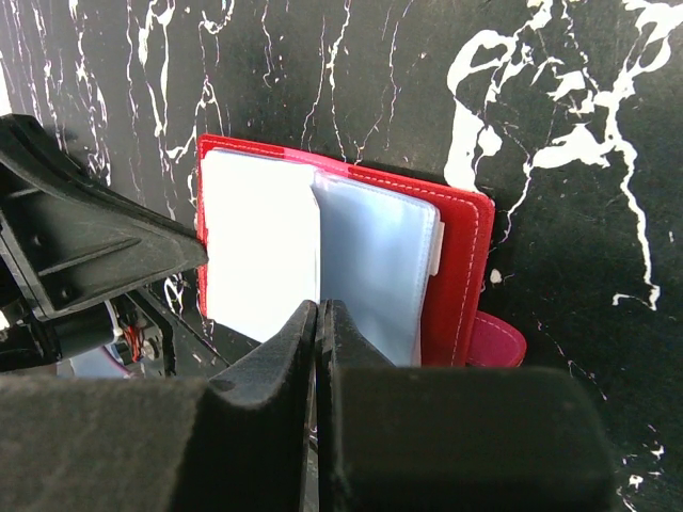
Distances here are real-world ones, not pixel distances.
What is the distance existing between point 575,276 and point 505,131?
0.047 metres

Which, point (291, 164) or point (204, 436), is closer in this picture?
point (204, 436)

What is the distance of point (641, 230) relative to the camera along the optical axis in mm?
108

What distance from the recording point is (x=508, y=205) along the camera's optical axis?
129 mm

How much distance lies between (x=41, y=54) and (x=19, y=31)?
0.053 metres

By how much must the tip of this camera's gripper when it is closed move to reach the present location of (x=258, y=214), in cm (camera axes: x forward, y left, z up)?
(4.6, 3.1, 3.8)

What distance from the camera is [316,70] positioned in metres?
0.166

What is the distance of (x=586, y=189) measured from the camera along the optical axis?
0.114 metres

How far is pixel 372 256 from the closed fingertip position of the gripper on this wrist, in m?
0.028

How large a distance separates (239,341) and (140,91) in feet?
0.569

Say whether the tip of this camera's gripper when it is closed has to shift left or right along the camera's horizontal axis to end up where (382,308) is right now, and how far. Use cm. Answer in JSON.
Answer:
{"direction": "right", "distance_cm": 2.3}

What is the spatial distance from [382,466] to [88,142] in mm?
405

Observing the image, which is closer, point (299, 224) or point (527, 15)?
point (527, 15)

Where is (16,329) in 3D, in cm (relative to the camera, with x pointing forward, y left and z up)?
(31.5, 24.7, -5.2)

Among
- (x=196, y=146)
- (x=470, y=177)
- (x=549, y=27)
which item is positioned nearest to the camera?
(x=549, y=27)

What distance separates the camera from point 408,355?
157 mm

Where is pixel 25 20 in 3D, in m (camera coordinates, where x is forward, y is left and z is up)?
(0.378, 0.288, 0.217)

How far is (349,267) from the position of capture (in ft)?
0.546

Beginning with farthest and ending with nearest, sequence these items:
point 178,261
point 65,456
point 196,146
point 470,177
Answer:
1. point 196,146
2. point 178,261
3. point 470,177
4. point 65,456

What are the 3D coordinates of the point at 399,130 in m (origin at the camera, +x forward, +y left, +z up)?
(0.148, -0.020, 0.046)

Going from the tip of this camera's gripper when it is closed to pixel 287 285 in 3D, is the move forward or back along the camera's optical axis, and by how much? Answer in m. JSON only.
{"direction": "forward", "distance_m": 0.043}

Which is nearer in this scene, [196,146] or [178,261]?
[178,261]

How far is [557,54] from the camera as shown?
110 millimetres

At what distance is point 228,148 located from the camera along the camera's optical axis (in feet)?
0.688

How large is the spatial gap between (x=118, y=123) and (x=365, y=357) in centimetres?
29.7

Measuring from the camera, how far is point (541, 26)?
0.362 feet

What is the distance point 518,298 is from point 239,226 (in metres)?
0.132
